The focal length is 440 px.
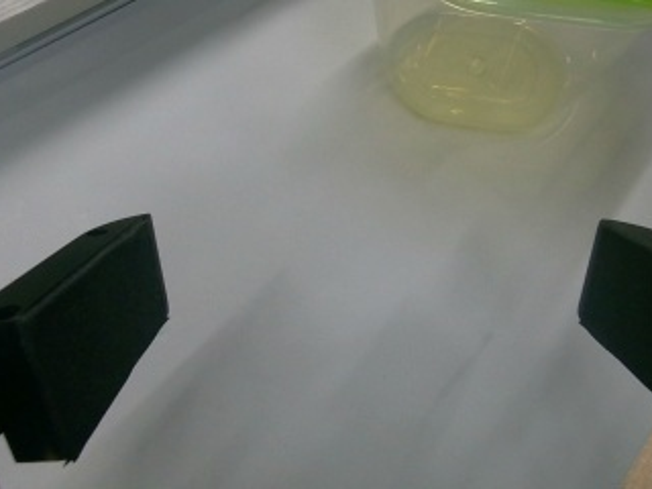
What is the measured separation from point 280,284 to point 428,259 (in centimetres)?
4.5

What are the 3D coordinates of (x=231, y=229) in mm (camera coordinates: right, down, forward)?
(-29, -5, 138)

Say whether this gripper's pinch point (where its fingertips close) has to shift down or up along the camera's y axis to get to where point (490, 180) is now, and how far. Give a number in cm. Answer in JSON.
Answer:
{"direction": "up", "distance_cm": 2.4}

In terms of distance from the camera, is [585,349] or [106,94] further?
[106,94]

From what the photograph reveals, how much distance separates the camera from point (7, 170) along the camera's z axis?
0.15 meters

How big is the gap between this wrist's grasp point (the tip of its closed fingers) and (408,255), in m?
0.02

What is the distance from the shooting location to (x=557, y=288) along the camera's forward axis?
12.7cm

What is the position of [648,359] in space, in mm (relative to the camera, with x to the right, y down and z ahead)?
(56, 20, 73)

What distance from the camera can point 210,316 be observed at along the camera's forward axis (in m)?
0.12

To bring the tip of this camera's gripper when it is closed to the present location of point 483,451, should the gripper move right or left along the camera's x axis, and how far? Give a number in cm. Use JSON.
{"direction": "right", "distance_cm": 2.5}

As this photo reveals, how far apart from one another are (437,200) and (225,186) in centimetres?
6.9

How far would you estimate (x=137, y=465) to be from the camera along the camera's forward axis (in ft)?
0.35

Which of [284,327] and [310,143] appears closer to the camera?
[284,327]

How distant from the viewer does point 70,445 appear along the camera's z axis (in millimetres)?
63

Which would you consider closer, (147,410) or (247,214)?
(147,410)

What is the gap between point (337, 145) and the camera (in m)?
0.15

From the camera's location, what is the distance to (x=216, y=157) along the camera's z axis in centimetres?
15.1

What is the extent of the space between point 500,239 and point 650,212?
5.3cm

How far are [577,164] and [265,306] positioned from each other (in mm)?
116

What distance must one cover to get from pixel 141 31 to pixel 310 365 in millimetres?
152

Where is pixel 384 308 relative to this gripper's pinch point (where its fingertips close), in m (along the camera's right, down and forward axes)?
(0.002, 0.016, 0.013)

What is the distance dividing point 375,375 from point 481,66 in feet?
0.42

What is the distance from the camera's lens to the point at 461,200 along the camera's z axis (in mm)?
142

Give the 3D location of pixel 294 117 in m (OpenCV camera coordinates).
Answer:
(-0.011, -0.046, 0.160)

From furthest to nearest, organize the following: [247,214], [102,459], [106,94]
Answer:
[106,94], [247,214], [102,459]

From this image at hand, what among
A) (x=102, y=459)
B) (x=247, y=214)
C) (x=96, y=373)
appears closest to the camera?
(x=96, y=373)

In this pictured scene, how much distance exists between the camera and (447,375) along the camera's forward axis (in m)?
0.12
